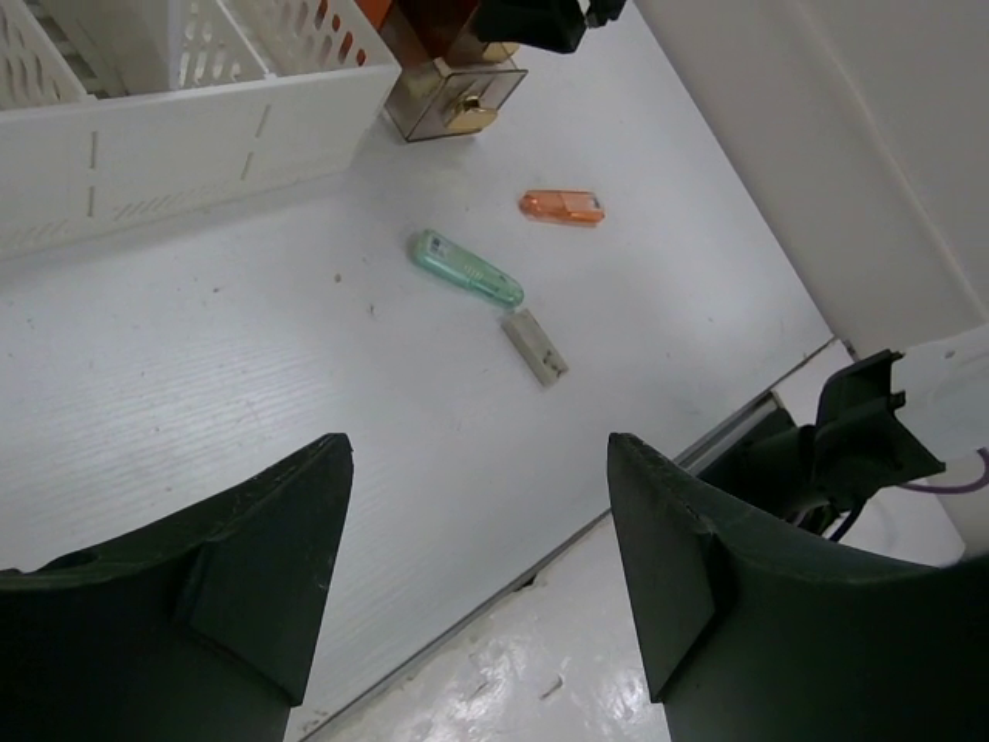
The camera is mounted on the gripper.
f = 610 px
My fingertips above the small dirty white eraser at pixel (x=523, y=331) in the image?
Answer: No.
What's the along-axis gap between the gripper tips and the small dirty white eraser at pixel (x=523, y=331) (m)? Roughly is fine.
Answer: 0.21 metres.
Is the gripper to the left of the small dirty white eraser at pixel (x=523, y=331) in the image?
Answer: Yes.
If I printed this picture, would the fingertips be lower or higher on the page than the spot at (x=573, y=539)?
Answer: Higher.
